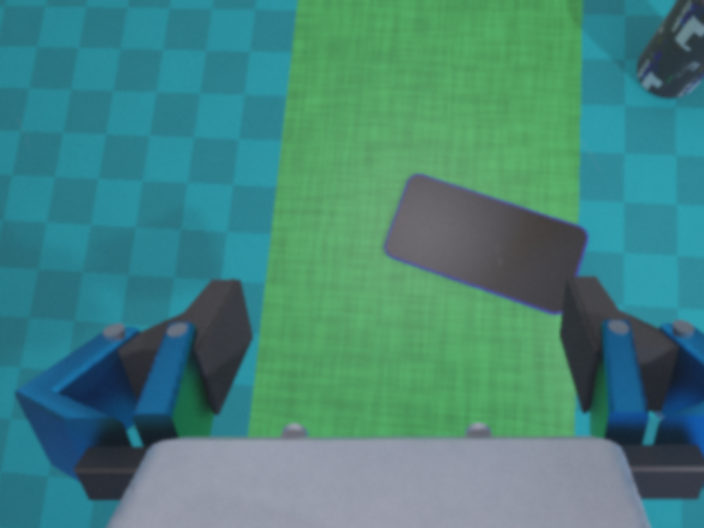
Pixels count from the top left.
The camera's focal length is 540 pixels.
(1) What's the depth of the phone at pixel (x=486, y=243) in this frame? Use cm.
Solution: ~43.8 centimeters
(2) what depth is the point at (x=574, y=12) at
Use cm.
Solution: ~44.3 centimeters
(3) Hey, which is nearer the camera, the point at (x=679, y=308) or the point at (x=61, y=516)?
Solution: the point at (x=679, y=308)
(4) how far away is the point at (x=159, y=102) from the camera in this shot
Use cm.
Solution: ~52.4 centimeters
